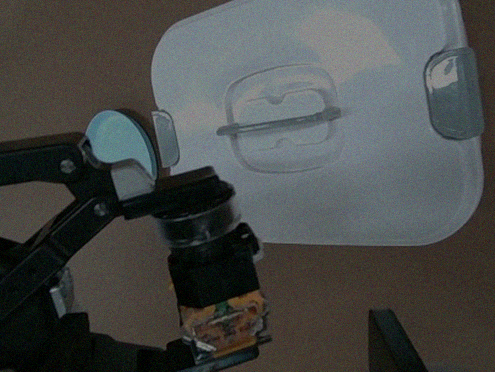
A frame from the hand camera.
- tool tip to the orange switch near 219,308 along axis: 6 centimetres
